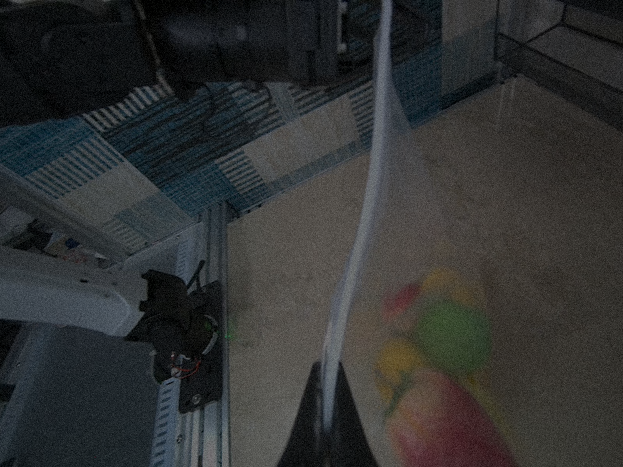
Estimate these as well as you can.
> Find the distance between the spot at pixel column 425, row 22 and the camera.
17.9 cm
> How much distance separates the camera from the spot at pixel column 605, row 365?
25.6 cm
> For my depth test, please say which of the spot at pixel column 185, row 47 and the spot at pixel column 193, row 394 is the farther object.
the spot at pixel column 193, row 394
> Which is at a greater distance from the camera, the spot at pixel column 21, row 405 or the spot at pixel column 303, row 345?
the spot at pixel column 21, row 405
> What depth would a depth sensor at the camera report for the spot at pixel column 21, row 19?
15.9 cm
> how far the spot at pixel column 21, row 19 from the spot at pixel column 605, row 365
53.9 cm
